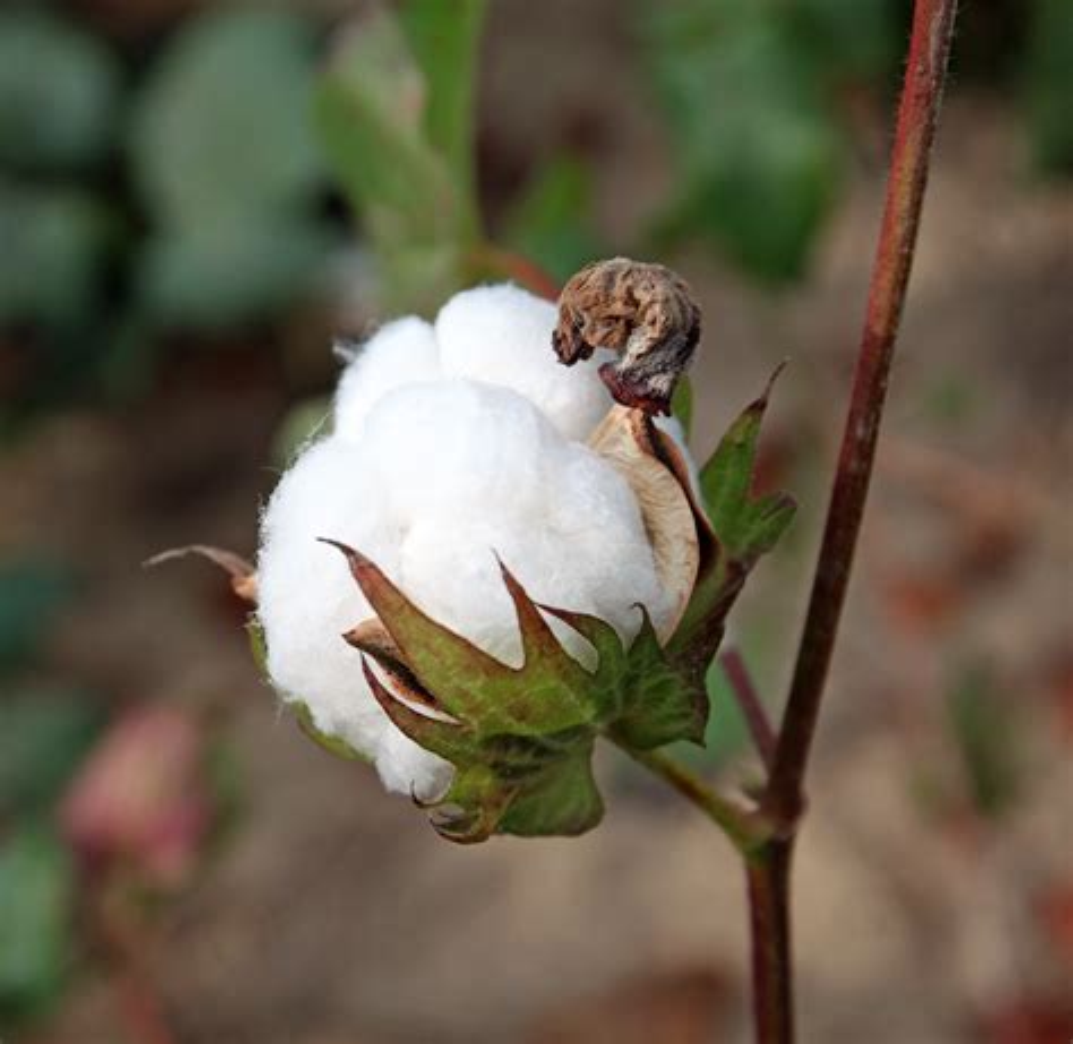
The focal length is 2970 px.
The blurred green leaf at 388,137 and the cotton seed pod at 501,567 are 20.9 cm apart.
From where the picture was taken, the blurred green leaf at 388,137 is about 54.4 cm away.
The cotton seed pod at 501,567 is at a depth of 35.1 cm.
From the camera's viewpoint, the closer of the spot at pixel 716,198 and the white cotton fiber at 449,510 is the white cotton fiber at 449,510.
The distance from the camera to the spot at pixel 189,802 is 76.0 cm.
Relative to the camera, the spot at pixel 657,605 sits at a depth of 36.4 cm.
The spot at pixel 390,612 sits 35.2 cm from the camera.
